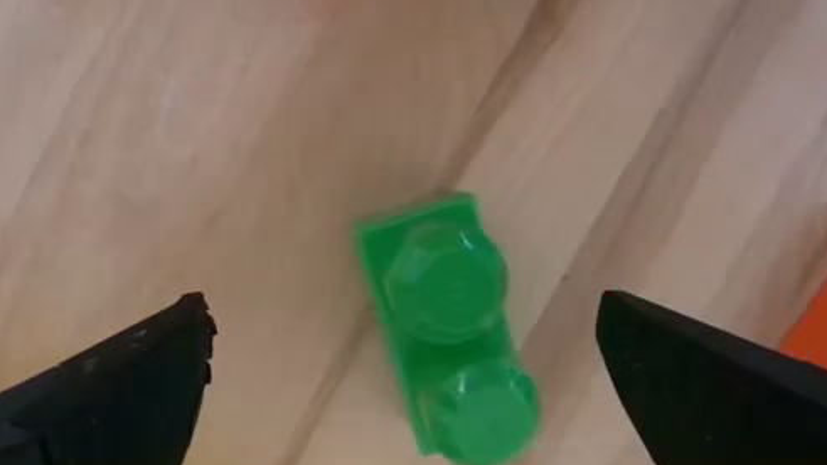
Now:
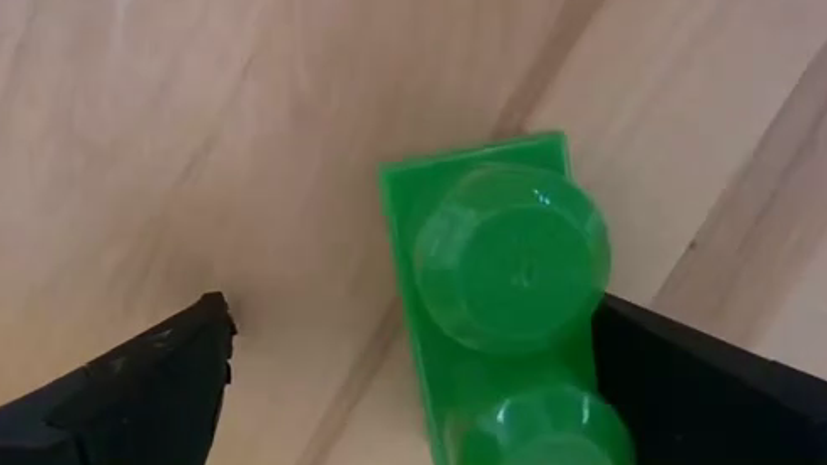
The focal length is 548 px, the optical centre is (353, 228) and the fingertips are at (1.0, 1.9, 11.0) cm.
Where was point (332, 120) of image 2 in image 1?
[316, 186]
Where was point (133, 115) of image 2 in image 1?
[167, 184]
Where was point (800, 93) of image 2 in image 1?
[631, 168]
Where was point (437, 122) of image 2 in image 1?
[394, 185]
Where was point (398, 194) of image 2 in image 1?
[370, 246]
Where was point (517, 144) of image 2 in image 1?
[447, 204]
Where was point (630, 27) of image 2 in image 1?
[522, 123]
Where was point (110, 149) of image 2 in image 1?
[147, 208]
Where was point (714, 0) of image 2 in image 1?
[574, 106]
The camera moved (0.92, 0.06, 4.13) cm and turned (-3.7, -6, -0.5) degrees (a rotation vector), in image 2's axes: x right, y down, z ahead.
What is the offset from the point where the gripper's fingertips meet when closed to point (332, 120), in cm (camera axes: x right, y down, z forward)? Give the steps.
Match in image 1: (316, 186)
Lens distortion: small
With the camera's turn undone = (316, 186) rotated by (3.7, 6, 0.5) degrees = (374, 150)
Shift in x = 374 - 332 = 42 px
Pixels from centre = 374 - 353 = 21 px
Depth = (focal length * move right - pixels from centre * move ahead) / shift = (548 * 0.92 - 21 * 4.13) / 42 = (504.16 - 86.73) / 42 = 417.43 / 42 = 9.9 cm
Right of the camera = (x - centre x) * depth / focal length = (332 - 353) * 9.9 / 548 = -0.4 cm
Down from the camera = (y - centre y) * depth / focal length = (120 - 228) * 9.9 / 548 = -2.0 cm
Offset = (right, down, depth) - fingertips = (-0.4, -2.0, 9.9) - (1.0, 1.9, 11.0) = (-1.4, -3.9, -1.1) cm
Between the fingers? no
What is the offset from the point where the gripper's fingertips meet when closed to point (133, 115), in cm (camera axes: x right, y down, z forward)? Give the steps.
Match in image 1: (167, 184)
Lens distortion: small
With the camera's turn undone = (167, 184) rotated by (3.7, 6, 0.5) degrees = (228, 149)
Shift in x = 228 - 133 = 95 px
Pixels from centre = 228 - 353 = -125 px
Depth = (focal length * move right - pixels from centre * move ahead) / shift = (548 * 0.92 - (-125) * 4.13) / 95 = (504.16 - (-516.25)) / 95 = 1020.41 / 95 = 10.7 cm
Right of the camera = (x - centre x) * depth / focal length = (133 - 353) * 10.7 / 548 = -4.3 cm
Down from the camera = (y - centre y) * depth / focal length = (115 - 228) * 10.7 / 548 = -2.2 cm
Offset = (right, down, depth) - fingertips = (-4.3, -2.2, 10.7) - (1.0, 1.9, 11.0) = (-5.3, -4.1, -0.3) cm
Between the fingers? no
